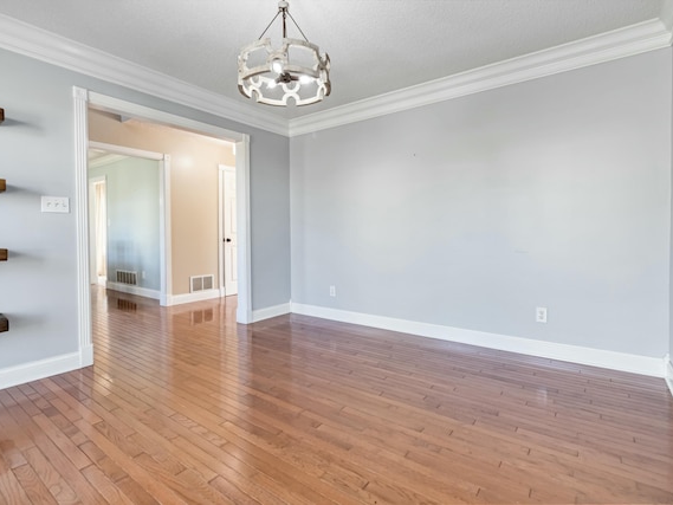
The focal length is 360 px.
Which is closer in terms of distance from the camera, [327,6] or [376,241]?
[327,6]

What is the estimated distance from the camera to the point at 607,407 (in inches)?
87.7

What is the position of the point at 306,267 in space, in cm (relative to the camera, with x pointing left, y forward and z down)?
(39, 466, 20)

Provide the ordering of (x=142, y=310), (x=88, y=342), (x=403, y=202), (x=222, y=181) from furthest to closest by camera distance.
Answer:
(x=222, y=181) → (x=142, y=310) → (x=403, y=202) → (x=88, y=342)

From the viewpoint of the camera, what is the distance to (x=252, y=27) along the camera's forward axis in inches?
98.9

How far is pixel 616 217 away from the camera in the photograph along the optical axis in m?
2.75

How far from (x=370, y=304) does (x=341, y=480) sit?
262 cm

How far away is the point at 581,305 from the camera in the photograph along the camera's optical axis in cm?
291

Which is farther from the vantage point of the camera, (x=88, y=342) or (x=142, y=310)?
(x=142, y=310)

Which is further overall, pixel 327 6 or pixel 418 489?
pixel 327 6

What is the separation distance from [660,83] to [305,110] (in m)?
3.19

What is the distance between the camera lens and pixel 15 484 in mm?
1527

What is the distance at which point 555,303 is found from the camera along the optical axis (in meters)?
3.02

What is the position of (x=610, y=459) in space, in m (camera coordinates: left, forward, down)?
(-1.30, 1.73, 0.98)

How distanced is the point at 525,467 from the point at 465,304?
1903mm

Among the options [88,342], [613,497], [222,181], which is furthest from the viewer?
[222,181]

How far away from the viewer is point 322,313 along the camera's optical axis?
178 inches

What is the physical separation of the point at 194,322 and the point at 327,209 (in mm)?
2128

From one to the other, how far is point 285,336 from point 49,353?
196cm

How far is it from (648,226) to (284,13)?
113 inches

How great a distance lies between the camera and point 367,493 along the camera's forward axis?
58.6 inches

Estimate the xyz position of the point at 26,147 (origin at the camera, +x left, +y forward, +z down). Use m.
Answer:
(2.21, 2.52, -0.75)

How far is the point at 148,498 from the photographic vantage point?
4.75ft
